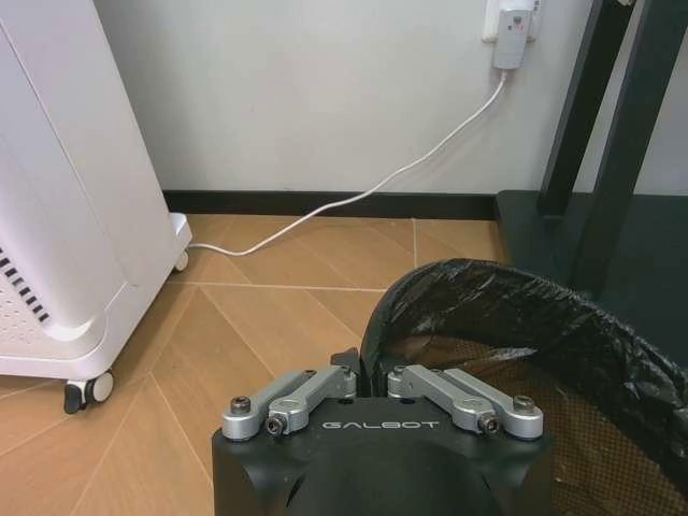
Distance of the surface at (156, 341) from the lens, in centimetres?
68.9 centimetres
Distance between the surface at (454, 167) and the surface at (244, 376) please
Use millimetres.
562 millimetres
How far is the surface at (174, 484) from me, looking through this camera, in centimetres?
51.0 centimetres
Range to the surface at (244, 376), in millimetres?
628 millimetres
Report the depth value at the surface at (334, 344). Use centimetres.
66.8 centimetres
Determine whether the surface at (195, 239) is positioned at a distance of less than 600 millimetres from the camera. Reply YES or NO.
NO
